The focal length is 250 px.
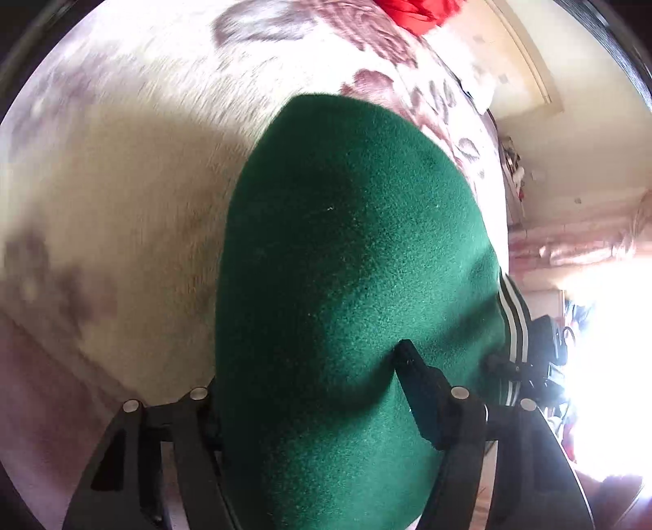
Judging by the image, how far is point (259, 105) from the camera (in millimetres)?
176

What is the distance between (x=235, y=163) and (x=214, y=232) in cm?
5.6

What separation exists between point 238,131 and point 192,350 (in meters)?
0.17

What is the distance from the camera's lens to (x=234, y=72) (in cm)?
15.9

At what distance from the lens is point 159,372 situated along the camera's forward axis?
0.12 m

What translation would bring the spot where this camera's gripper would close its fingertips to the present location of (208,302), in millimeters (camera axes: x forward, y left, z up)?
(17, 75, 19)

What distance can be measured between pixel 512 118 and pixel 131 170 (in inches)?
66.98

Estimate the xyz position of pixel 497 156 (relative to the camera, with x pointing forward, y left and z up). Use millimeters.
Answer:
(865, -791, 564)

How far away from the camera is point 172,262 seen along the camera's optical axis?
134mm

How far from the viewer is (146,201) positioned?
4.83 inches

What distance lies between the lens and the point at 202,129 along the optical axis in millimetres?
146

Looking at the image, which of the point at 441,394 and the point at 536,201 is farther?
the point at 536,201

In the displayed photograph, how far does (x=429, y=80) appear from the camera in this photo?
0.48m

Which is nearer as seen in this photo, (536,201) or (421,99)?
(421,99)

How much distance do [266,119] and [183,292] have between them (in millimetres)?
156

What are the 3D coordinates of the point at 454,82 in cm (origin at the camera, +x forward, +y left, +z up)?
(66.9, -50.2, 77.5)

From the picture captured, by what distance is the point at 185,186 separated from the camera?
14.0 centimetres

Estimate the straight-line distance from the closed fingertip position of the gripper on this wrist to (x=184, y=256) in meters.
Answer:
0.10

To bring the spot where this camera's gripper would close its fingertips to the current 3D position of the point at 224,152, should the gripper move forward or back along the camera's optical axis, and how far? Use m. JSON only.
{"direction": "forward", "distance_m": 0.028}

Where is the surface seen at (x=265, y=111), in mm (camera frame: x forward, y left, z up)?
(180, 54, 146)

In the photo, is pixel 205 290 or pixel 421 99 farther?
pixel 421 99

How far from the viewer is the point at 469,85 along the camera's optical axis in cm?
71.3

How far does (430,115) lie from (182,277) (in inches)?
21.70

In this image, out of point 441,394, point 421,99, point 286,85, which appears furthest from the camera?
point 421,99

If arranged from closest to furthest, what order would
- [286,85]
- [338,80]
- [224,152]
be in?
[224,152] → [286,85] → [338,80]

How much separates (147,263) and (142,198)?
0.138 feet

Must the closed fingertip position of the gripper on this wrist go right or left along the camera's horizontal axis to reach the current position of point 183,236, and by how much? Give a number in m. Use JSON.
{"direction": "left", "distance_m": 0.091}
